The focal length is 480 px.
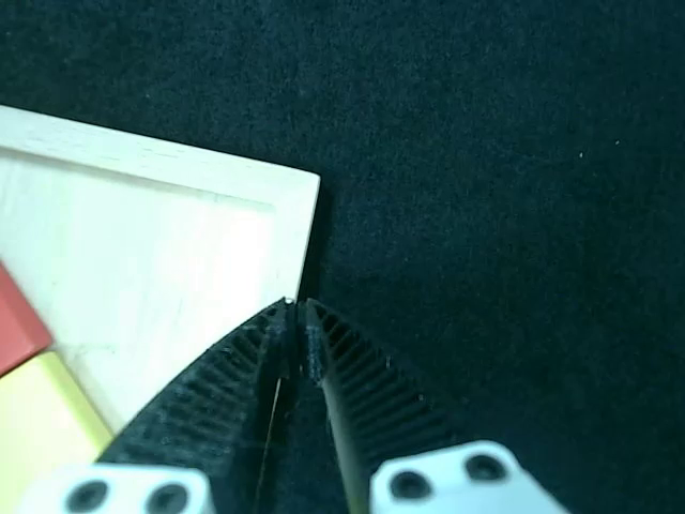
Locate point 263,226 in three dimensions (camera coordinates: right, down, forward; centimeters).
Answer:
(-2.0, -0.6, 13.6)

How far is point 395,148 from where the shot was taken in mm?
137

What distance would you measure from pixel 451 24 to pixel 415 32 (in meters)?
0.010

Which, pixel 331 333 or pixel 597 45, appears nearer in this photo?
pixel 331 333

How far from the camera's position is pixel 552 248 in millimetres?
140

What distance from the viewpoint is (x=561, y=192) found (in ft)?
0.457

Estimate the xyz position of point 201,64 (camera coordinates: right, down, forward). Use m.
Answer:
(-0.037, -0.051, 0.135)

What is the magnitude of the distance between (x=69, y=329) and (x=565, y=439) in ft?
0.477

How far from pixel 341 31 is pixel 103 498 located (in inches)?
4.78

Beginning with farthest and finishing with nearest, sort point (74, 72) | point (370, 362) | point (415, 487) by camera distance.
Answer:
point (74, 72) → point (370, 362) → point (415, 487)

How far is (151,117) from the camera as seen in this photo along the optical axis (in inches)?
5.31

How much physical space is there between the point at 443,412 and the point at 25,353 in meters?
0.112

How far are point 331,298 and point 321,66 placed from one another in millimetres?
65

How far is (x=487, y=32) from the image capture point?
0.136m

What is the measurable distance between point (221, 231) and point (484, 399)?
3.52 inches

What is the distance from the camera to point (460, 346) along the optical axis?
140 mm

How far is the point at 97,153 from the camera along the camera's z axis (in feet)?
0.439

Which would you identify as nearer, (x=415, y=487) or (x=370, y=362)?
(x=415, y=487)

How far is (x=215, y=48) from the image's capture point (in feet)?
0.442

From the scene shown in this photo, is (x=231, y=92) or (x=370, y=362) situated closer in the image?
(x=370, y=362)

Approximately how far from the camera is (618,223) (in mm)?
140

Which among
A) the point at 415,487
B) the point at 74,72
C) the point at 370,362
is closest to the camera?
the point at 415,487

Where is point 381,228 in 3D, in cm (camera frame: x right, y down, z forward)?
(1.3, -0.6, 13.8)
